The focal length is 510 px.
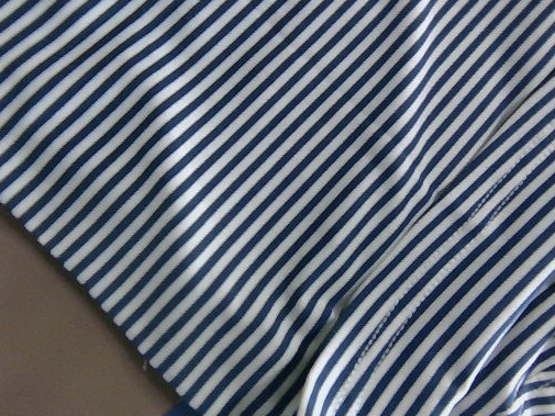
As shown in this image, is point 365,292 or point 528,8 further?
point 528,8

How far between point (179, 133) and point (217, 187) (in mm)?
23

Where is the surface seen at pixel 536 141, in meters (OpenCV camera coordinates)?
(0.101, -0.026, 0.199)

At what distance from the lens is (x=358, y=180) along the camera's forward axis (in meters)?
0.188

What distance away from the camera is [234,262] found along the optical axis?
0.577ft

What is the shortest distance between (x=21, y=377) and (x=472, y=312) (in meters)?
0.155

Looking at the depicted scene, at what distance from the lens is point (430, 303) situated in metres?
0.185

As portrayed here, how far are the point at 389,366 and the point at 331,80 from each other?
10.5 cm

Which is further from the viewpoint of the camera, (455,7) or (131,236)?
(455,7)

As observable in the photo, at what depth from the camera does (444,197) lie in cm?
19.3

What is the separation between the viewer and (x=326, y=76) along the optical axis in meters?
0.191

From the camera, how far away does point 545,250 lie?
0.191 metres

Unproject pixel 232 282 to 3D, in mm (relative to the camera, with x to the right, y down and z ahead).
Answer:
(-15, 26, 175)

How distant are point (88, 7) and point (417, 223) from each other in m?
0.141

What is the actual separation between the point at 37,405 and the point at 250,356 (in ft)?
0.233

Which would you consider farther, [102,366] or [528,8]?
[528,8]

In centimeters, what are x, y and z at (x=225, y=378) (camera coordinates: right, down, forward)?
(-1.8, 5.8, 17.4)

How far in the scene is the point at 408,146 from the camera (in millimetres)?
190

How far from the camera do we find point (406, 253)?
18.8 cm

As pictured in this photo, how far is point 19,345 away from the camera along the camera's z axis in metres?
0.166
